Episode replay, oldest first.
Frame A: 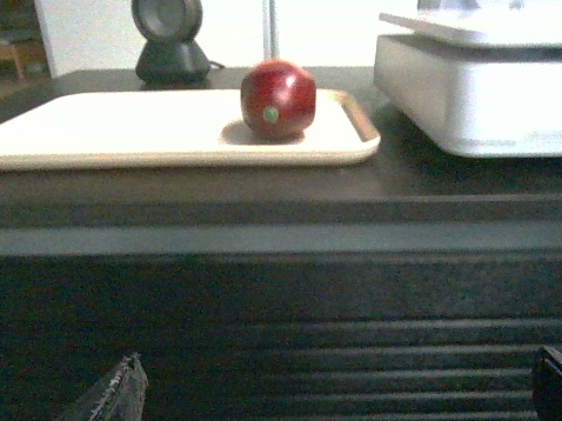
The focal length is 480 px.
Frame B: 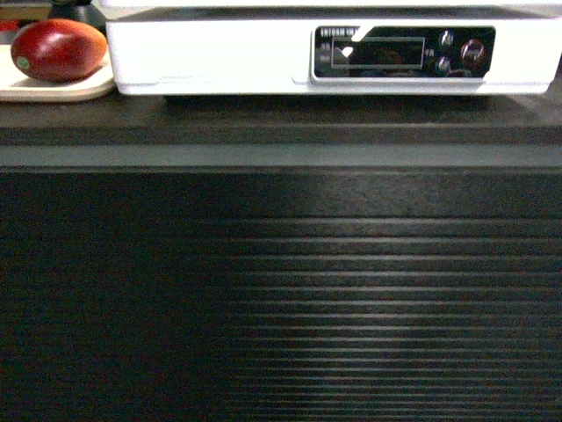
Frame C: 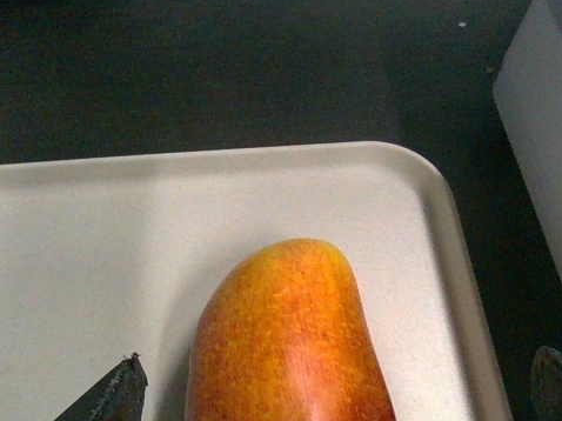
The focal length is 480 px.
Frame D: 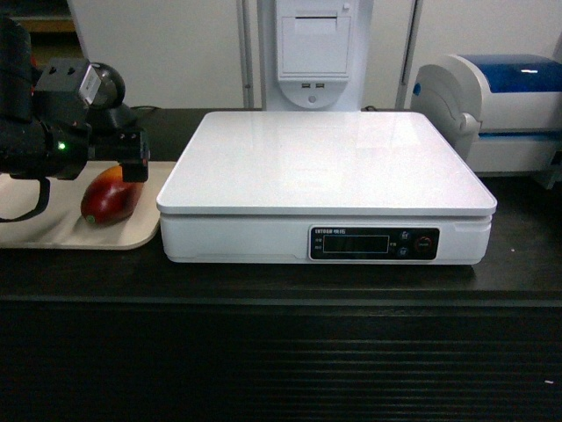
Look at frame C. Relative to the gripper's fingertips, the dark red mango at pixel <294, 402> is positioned 0.009 meters to the left, 0.013 meters down and 0.006 meters forward.
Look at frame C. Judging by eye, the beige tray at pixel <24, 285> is 0.195 meters from the camera.
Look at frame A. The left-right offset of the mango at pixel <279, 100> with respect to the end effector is 0.018 meters to the left.
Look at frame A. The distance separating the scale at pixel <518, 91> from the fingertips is 0.251 meters.
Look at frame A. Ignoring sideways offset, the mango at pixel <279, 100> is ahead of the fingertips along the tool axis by 0.292 meters.
